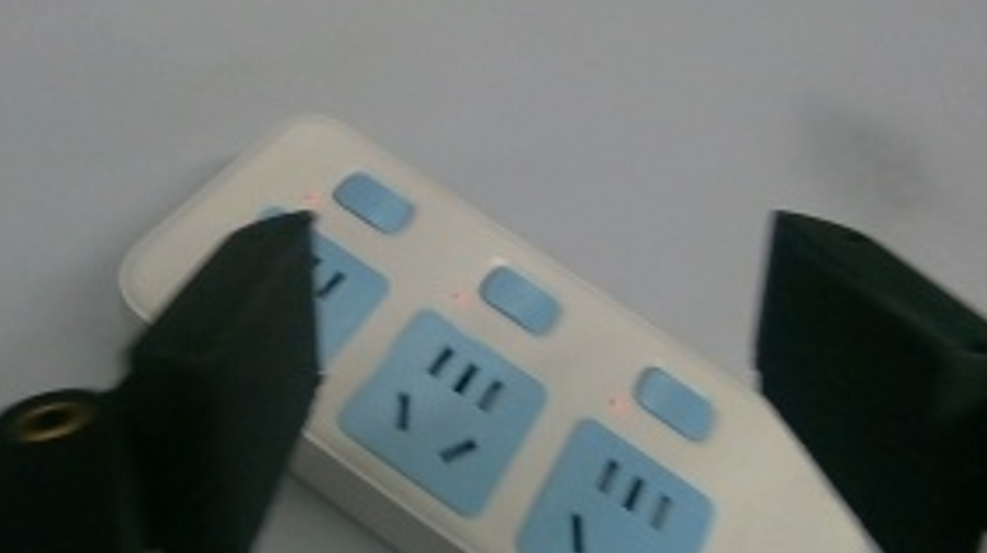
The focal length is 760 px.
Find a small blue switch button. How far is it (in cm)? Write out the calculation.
Location: (670, 400)
Edges: (638, 379), (711, 428)
Apparent size = √((711 - 638)² + (428 - 379)²) = 88 px
Actual size ≈ 2.0 cm
Depth = focal length × actual size / apparent size = 760 × 2.0 / 88 = 17.3 cm
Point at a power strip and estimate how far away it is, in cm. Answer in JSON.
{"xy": [579, 470], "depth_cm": 15.7}
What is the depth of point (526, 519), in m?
0.15
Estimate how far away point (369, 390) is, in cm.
15.5
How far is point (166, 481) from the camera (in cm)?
6.8
